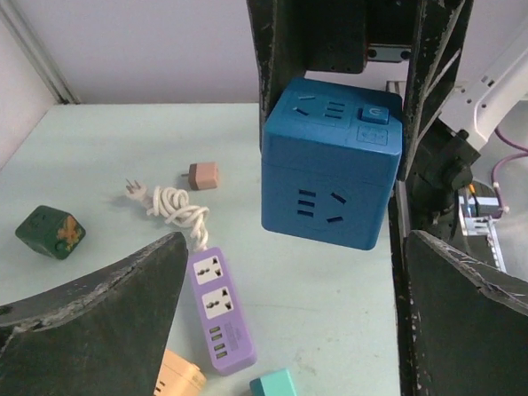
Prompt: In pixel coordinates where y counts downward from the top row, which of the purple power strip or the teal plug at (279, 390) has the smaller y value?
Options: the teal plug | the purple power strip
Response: the purple power strip

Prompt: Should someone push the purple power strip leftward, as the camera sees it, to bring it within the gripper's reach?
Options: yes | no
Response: no

